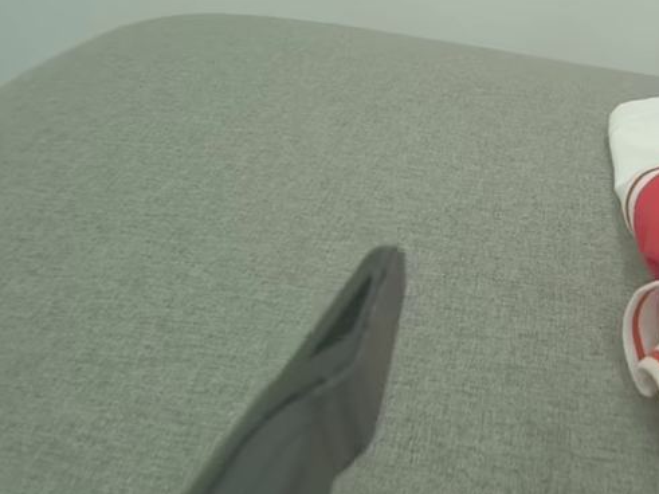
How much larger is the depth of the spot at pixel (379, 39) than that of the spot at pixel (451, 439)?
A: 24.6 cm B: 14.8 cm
A: 24.6 cm
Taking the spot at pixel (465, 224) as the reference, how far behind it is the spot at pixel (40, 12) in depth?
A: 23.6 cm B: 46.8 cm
B: 46.8 cm
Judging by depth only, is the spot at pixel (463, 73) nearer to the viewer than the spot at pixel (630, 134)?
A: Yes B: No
B: No
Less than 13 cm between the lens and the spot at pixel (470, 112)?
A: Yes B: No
B: No
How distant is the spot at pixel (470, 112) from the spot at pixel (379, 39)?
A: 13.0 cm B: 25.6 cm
A: 13.0 cm
